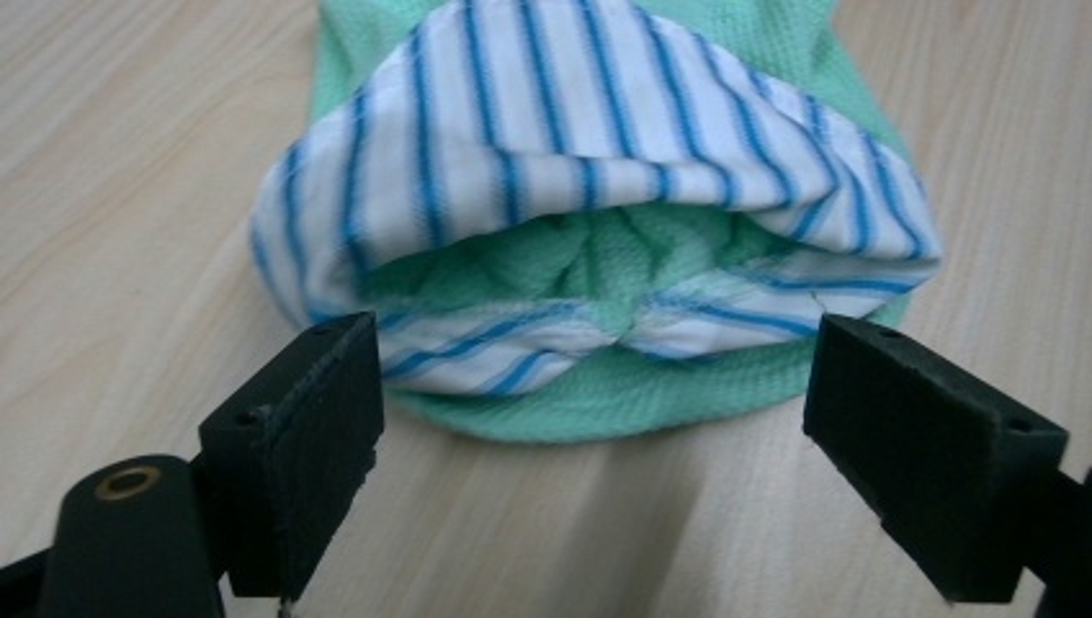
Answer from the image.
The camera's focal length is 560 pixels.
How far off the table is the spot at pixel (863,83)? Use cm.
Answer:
0.0 cm
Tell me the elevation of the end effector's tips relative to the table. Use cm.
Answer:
2.4 cm
